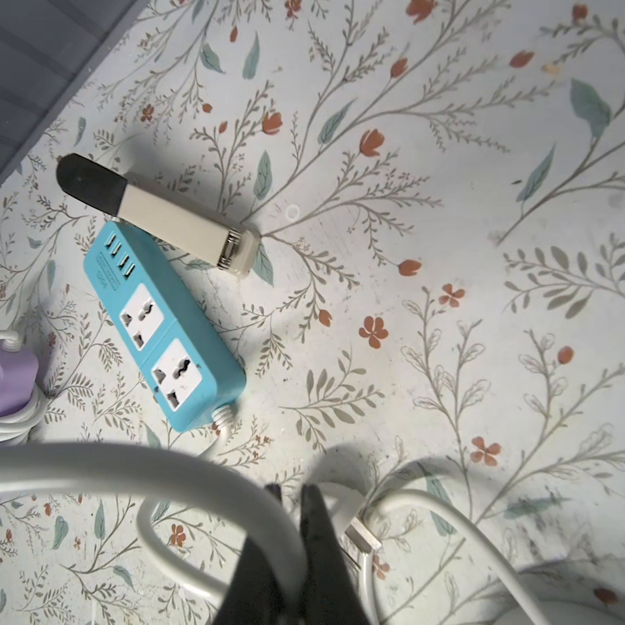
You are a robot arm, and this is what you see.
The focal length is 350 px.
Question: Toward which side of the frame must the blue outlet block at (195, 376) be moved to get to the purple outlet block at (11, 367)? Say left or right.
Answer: left

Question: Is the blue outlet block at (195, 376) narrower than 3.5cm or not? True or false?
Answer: False

